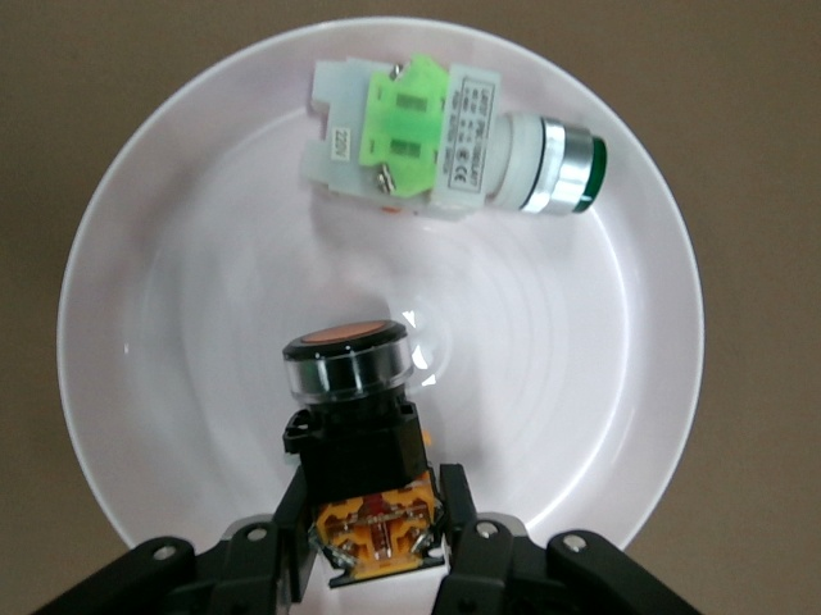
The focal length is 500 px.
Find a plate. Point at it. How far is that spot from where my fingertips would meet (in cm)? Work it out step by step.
Where the fingertips would meet: pixel (380, 490), depth ≈ 16.4 cm
Plate: pixel (557, 327), depth ≈ 16.3 cm
Forward = object depth − fingertip depth = 16.3 − 16.4 = -0.1 cm
Right of the fingertips ≈ 5.8 cm
Down from the fingertips ≈ -5.4 cm
Distance = √(forward² + right² + down²) = √((-0.1)² + 5.8² + (-5.4)²) = 7.9 cm
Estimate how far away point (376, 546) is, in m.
0.130
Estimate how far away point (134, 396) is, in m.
0.142
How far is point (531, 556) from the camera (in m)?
0.112
